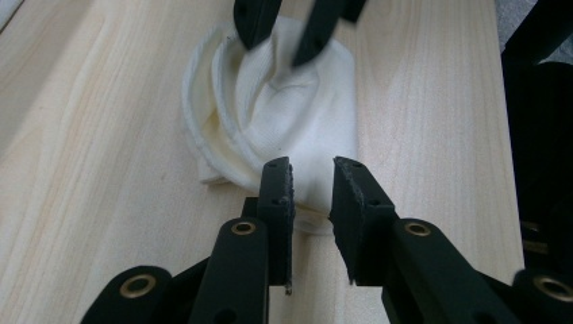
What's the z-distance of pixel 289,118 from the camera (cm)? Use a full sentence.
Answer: Pixel 289,118 has a depth from the camera of 12.2 cm.
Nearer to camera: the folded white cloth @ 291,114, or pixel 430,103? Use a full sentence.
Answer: Comparing the folded white cloth @ 291,114 with pixel 430,103, the nearer to the camera is the folded white cloth @ 291,114.
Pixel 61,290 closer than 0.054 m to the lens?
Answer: no
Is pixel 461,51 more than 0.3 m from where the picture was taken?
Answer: no
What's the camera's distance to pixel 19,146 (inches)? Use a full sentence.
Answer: In camera coordinates, pixel 19,146 has a depth of 5.5 in.
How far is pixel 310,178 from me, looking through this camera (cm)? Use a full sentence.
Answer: Measured from the camera, pixel 310,178 is 11.3 cm away.
